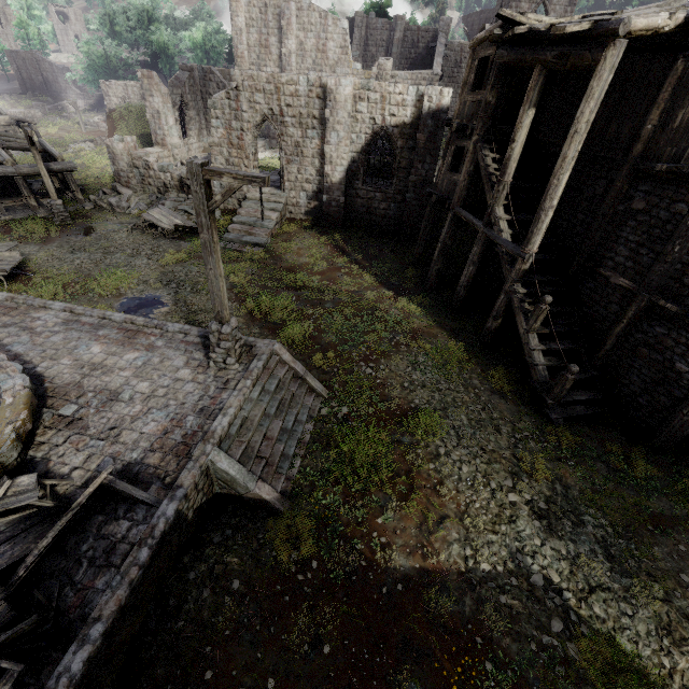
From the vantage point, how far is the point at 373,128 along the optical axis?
18.7 metres

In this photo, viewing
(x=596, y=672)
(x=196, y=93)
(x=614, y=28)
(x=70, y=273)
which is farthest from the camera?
(x=196, y=93)

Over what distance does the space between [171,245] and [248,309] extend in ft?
26.7

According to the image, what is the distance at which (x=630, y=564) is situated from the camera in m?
7.25

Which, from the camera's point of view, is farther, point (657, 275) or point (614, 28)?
point (657, 275)

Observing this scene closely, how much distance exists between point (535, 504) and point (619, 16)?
11.4m

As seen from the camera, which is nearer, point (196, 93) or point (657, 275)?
point (657, 275)

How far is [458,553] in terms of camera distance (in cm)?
728

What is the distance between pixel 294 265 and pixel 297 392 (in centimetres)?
1063

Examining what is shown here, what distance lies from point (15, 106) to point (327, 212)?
71978 mm

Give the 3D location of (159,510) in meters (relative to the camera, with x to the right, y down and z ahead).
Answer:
(-3.18, 2.86, 5.93)

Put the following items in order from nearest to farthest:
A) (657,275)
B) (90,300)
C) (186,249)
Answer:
(657,275)
(90,300)
(186,249)

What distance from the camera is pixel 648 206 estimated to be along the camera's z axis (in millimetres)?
9547

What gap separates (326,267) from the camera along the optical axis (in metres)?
18.8

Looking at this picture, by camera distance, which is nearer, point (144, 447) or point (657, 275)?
point (144, 447)

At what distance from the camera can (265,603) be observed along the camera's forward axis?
6.34m

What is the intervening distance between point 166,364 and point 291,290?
8631 mm

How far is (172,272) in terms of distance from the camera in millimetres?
16109

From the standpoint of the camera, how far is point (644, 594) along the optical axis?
672 centimetres

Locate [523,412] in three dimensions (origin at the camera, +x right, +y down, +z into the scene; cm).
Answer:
(547, 209, 1052)

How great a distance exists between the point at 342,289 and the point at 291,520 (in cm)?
1074

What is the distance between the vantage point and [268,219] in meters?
20.5

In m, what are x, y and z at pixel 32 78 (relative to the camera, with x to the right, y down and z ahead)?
(-56.03, -47.90, 61.94)
